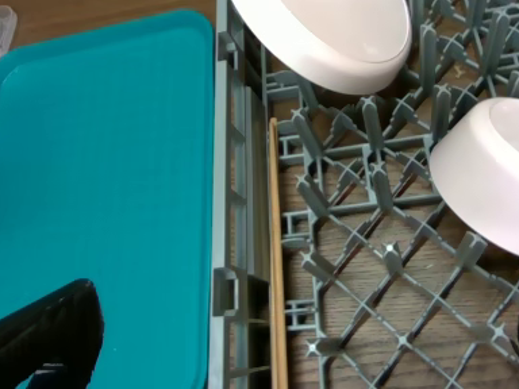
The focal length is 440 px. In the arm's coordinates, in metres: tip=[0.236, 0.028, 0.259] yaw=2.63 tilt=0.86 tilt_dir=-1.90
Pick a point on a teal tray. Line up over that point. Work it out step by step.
Teal tray: at (79, 204)
Where the gripper would land: (380, 327)
Error right in the image: about -0.295 m
Error up in the image: about 0.112 m
Image right, in the arm's axes = (cos(yaw), sin(yaw)) = (cos(2.63), sin(2.63)) = (-0.872, 0.490)
Image up, in the arm's axes = (-sin(yaw), cos(yaw)) = (-0.490, -0.872)
Move = error right * image right + error up * image up = -0.295 * (-0.872, 0.490) + 0.112 * (-0.490, -0.872) = (0.202, -0.242) m
Target = tip + move = (0.236, 0.028) + (0.202, -0.242) = (0.438, -0.214) m
Distance to move = sqrt(0.202^2 + (-0.242)^2) = 0.315 m
Lined up before the move (within 0.02 m)? 0.315 >= 0.02, so no
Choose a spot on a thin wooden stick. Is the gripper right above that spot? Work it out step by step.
Thin wooden stick: at (277, 282)
Where the gripper would land: (380, 327)
Error right in the image: about -0.076 m
Error up in the image: about 0.031 m
Image right, in the arm's axes = (cos(yaw), sin(yaw)) = (cos(2.63), sin(2.63)) = (-0.872, 0.490)
Image up, in the arm's axes = (-sin(yaw), cos(yaw)) = (-0.490, -0.872)
Move = error right * image right + error up * image up = -0.076 * (-0.872, 0.490) + 0.031 * (-0.490, -0.872) = (0.051, -0.064) m
Target = tip + move = (0.236, 0.028) + (0.051, -0.064) = (0.287, -0.036) m
Distance to move = sqrt(0.051^2 + (-0.064)^2) = 0.082 m
Lined up (within 0.02 m)? 0.082 >= 0.02, so no
